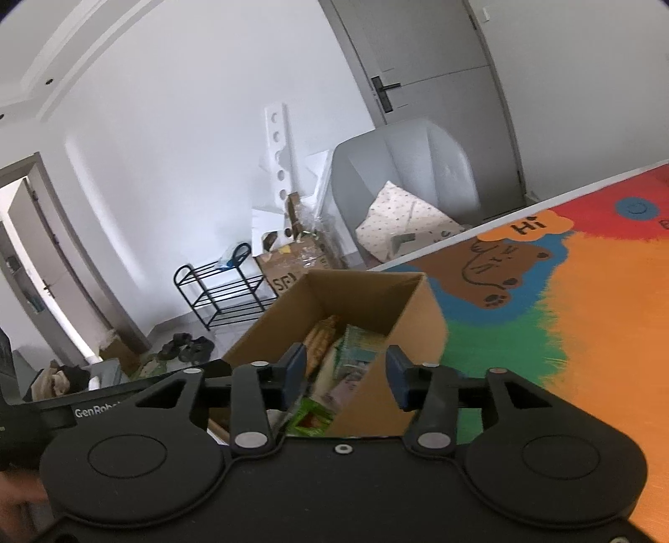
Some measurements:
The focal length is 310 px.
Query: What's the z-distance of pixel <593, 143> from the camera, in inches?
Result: 37.6 inches.
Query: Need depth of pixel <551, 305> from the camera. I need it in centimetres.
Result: 30.3 centimetres.
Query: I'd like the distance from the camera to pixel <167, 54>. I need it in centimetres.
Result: 141.8 centimetres.
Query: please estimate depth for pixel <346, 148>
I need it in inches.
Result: 41.2 inches.
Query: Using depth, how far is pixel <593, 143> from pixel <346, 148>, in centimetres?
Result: 110.5 centimetres.
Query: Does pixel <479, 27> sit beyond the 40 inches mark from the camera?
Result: Yep.
